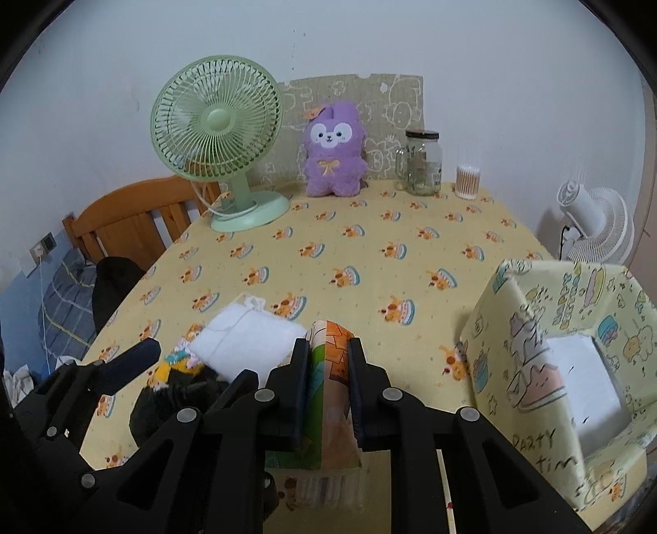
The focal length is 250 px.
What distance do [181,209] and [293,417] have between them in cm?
78.9

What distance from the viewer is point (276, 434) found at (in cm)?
6.4

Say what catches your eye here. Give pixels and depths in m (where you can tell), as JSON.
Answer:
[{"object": "folded colourful printed cloth", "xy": [330, 395], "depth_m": 0.092}, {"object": "purple plush rabbit", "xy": [334, 152], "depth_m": 0.476}, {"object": "yellow patterned fabric box", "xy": [574, 369]}, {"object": "green desk fan", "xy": [217, 135], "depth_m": 0.306}, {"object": "white cloth", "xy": [251, 344]}, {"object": "glass jar", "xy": [423, 162]}]

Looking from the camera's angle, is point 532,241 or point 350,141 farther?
point 350,141

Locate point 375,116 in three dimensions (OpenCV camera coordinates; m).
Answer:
(0.118, -0.398, 0.501)

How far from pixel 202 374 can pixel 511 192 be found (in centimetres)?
81.6

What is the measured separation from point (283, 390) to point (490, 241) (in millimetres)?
392

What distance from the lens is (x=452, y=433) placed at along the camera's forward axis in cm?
6.2

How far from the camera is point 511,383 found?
108 millimetres

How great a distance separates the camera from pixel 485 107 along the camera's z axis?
0.428 m

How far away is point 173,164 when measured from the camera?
0.317 meters

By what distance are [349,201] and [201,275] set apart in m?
0.319

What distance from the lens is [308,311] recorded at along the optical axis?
272mm

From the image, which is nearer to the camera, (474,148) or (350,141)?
(350,141)

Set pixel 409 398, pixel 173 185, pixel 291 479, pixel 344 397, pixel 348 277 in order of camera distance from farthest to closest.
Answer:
1. pixel 173 185
2. pixel 348 277
3. pixel 291 479
4. pixel 344 397
5. pixel 409 398

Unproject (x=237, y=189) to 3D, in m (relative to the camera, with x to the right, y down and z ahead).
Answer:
(-0.182, -0.190, 0.468)

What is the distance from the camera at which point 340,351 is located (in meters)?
0.109

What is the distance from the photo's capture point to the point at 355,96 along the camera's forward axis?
1.559ft
